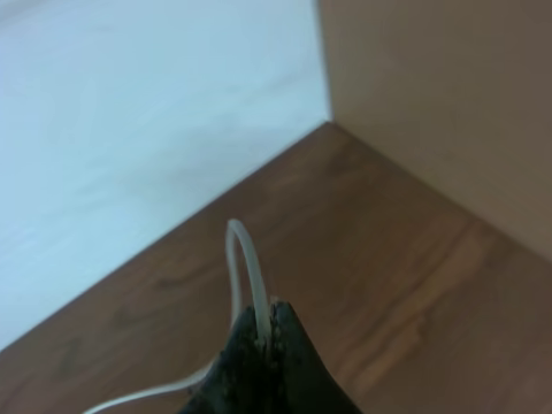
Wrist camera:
What's the range from the camera to the surface at column 7, row 86 (centimeters)? A rough figure will do.

34 centimeters.

Which object, the surface at column 152, row 288 or the surface at column 144, row 383, has more distance to the camera?

The surface at column 152, row 288.

Work out whether the surface at column 285, row 228 or the surface at column 36, row 25 is the more distant one.

The surface at column 285, row 228.

